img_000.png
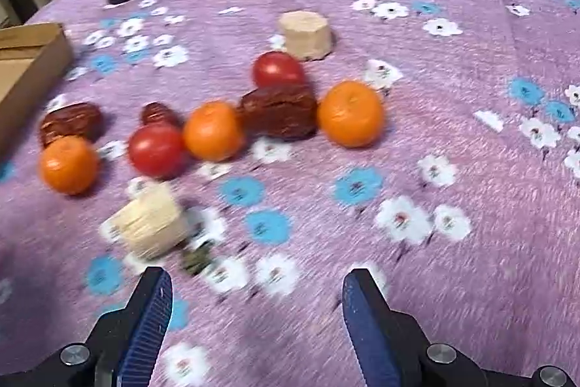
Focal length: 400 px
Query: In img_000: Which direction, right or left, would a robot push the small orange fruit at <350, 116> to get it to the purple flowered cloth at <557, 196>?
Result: Right.
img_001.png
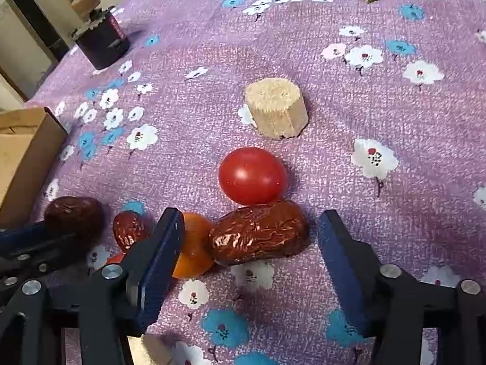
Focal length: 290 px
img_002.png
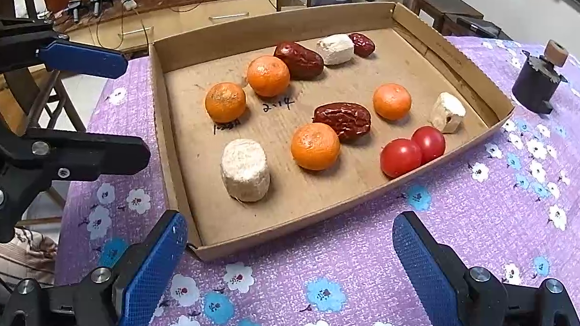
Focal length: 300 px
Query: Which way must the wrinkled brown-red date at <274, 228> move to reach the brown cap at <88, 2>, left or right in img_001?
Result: Left.
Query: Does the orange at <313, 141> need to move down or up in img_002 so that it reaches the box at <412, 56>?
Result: Up.
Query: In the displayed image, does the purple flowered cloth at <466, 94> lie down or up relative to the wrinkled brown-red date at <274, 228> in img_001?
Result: Up.
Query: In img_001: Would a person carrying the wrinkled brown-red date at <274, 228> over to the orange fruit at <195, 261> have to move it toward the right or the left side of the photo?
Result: Left.
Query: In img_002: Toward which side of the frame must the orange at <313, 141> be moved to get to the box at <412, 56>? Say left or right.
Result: Right.
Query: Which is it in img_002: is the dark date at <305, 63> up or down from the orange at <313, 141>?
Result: Up.
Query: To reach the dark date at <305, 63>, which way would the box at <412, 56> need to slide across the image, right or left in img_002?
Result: Left.
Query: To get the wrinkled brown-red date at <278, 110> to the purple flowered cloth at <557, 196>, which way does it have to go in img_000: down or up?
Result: Down.
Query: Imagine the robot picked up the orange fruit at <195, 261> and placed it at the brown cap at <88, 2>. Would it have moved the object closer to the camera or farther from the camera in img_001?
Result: Farther.
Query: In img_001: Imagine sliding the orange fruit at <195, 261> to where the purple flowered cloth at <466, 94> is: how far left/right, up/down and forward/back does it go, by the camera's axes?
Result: 158 millimetres to the right; 82 millimetres up; 23 millimetres forward.
